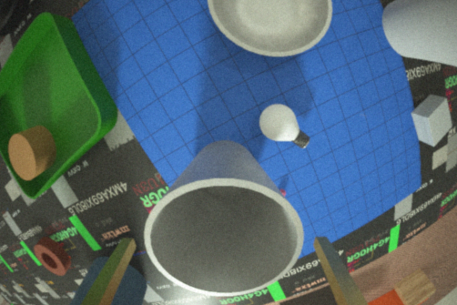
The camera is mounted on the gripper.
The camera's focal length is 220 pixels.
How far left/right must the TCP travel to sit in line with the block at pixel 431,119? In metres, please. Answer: 0.198 metres right
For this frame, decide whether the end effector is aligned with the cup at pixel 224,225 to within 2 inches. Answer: Yes
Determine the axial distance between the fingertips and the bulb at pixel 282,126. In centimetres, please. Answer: About 7.0 centimetres
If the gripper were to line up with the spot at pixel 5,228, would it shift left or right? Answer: Left
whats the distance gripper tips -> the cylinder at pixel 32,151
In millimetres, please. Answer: About 187 millimetres
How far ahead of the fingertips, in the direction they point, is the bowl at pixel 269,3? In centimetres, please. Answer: About 9.3 centimetres
